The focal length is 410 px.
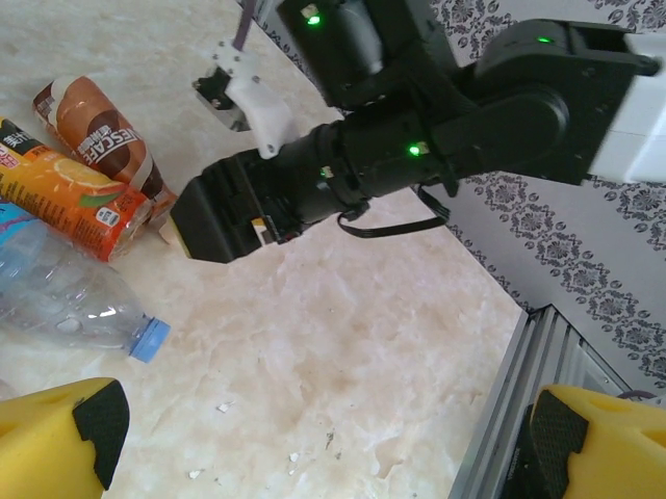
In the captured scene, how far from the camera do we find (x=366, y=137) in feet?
0.76

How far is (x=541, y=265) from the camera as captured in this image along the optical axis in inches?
25.82

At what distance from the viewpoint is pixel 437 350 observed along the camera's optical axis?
1.603ft

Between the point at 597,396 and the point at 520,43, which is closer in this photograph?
the point at 597,396

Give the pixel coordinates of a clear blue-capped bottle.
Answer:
(62, 296)

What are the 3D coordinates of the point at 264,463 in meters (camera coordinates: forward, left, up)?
(0.326, 0.049, -0.169)

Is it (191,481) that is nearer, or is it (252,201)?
(252,201)

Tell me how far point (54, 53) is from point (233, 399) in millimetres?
401

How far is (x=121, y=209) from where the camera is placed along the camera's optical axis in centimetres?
30.7

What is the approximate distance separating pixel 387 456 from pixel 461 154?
0.30 m

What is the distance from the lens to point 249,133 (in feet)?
1.69

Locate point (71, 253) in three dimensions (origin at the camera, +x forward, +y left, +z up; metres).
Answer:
(0.286, 0.179, 0.000)

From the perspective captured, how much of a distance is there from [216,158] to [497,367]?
0.44 meters

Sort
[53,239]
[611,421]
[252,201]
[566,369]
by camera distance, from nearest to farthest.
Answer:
[611,421], [252,201], [53,239], [566,369]

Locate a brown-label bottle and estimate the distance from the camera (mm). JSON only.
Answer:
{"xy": [99, 130], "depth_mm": 339}

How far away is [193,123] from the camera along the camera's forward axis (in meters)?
0.48

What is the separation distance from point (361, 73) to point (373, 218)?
0.35 m

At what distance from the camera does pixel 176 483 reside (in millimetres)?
289

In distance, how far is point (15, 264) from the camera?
0.819ft

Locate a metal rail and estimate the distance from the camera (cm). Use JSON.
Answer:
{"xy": [510, 374], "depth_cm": 54.3}
